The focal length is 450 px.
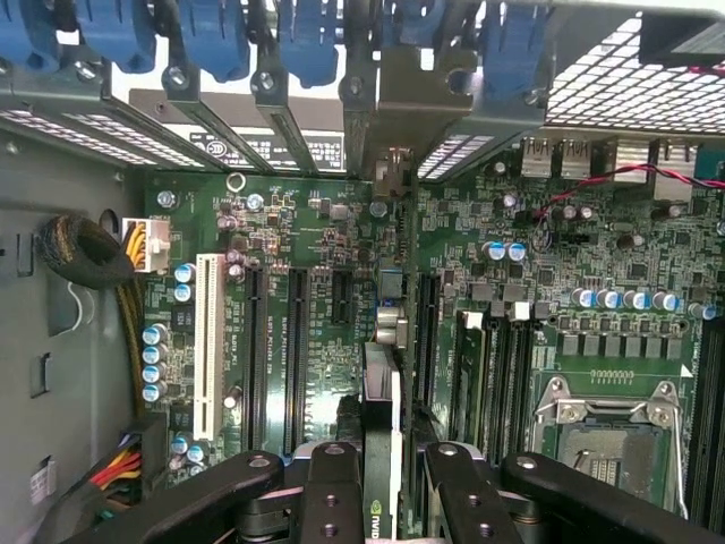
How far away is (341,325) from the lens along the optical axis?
0.215 meters

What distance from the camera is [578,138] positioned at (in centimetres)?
18.9

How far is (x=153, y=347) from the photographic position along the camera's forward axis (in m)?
0.207

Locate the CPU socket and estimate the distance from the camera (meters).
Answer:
(605,436), 0.221 meters

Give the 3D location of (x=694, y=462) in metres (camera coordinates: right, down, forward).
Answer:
(0.170, 0.095, 0.225)

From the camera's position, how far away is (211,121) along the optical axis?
0.121 metres

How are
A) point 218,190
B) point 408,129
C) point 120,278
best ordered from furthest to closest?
point 218,190 → point 120,278 → point 408,129

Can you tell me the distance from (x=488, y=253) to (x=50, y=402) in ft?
0.615

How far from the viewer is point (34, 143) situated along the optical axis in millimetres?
145

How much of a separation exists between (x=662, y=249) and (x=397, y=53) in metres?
0.186

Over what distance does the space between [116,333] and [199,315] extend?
0.039 metres

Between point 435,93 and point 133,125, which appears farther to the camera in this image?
point 133,125

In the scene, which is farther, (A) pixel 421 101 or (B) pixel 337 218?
(B) pixel 337 218

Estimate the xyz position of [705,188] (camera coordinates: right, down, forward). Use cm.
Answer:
(16.8, -4.3, 21.5)

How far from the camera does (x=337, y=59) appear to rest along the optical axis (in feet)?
0.310

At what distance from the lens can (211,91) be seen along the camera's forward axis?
103 mm

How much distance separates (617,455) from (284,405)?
169 mm

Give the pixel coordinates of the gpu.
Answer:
[378,397]

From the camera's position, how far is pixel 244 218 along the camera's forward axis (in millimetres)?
211
